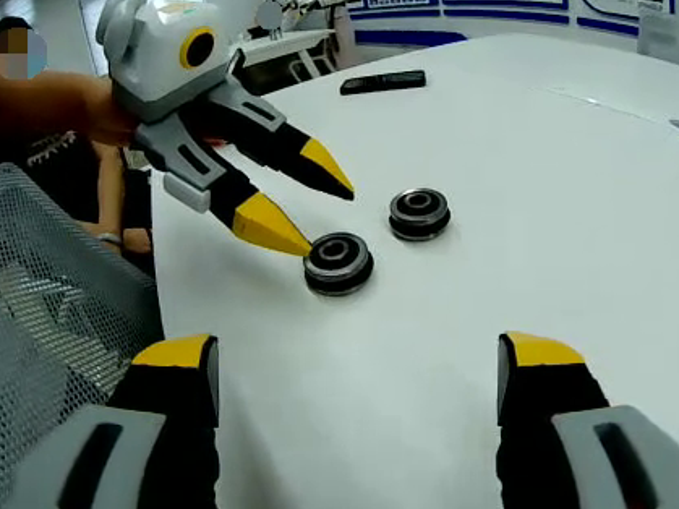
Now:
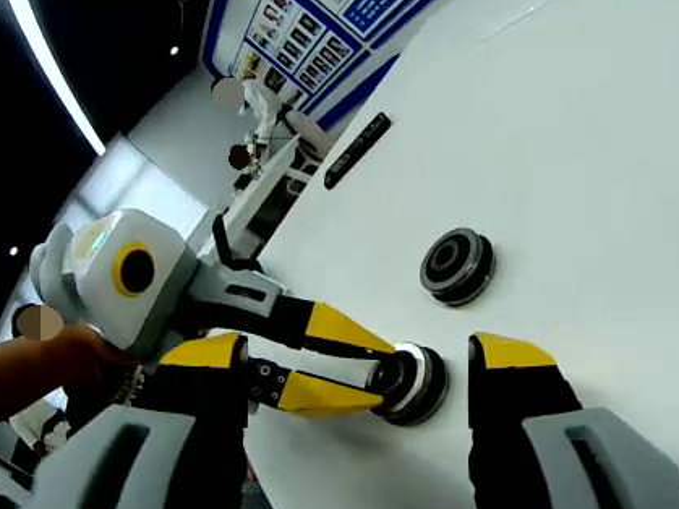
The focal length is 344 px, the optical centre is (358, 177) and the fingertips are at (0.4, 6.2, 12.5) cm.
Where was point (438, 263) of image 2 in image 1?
[410, 201]
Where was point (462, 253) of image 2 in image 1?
[430, 207]
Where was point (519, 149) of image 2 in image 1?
[507, 177]
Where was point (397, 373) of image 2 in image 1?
[340, 251]
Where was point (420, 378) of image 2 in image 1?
[353, 266]
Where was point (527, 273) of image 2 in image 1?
[461, 249]
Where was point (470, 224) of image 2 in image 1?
[445, 193]
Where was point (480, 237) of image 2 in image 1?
[447, 206]
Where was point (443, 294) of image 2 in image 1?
[398, 223]
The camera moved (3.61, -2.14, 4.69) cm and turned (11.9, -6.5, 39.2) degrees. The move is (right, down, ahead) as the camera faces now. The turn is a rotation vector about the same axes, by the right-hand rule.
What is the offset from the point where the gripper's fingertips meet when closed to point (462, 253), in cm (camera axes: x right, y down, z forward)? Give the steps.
Same point in image 1: (430, 207)
Lens distortion: too large to triangulate
Estimated depth ≈ 17.2 cm
Right of the camera ≈ 5.5 cm
Down from the camera ≈ 4.0 cm
From the fingertips = (right, down, depth) − fingertips = (5.5, 4.0, 17.2) − (0.4, 6.2, 12.5) = (5.1, -2.2, 4.7) cm
Between the fingers? no
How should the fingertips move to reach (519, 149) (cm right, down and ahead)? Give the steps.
Same point in image 1: (507, 177)
Lens distortion: too large to triangulate
Estimated depth ≈ 22.6 cm
Right of the camera ≈ 11.5 cm
Down from the camera ≈ -1.9 cm
From the fingertips = (right, down, depth) − fingertips = (11.5, -1.9, 22.6) − (0.4, 6.2, 12.5) = (11.1, -8.1, 10.1) cm
Between the fingers? no
